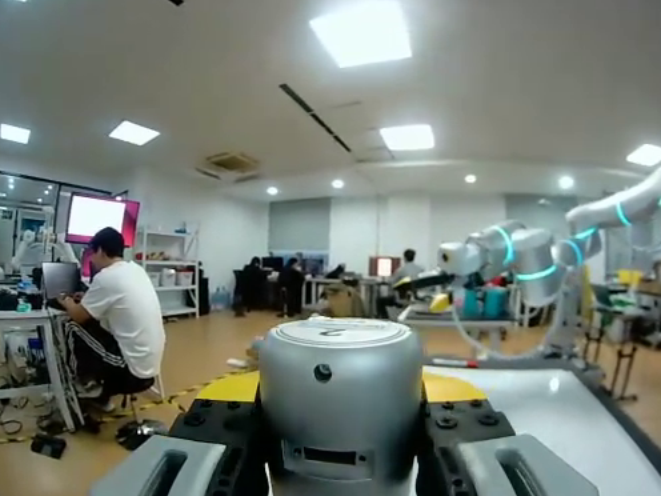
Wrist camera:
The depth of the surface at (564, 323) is 1.65 m.
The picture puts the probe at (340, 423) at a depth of 0.06 m.
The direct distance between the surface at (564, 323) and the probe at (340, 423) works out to 2.52 m.
